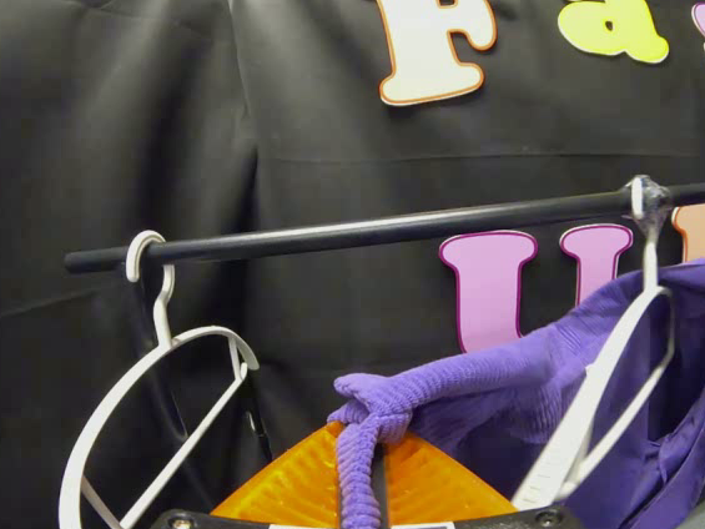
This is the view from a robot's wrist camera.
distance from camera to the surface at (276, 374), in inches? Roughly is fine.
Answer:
25 in
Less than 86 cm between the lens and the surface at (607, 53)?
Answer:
yes
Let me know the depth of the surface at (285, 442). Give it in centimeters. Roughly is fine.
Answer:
66 cm
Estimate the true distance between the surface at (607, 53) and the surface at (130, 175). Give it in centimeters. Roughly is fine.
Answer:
75 cm
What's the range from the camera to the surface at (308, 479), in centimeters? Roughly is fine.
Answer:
10 cm
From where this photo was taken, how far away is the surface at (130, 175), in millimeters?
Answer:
398 mm
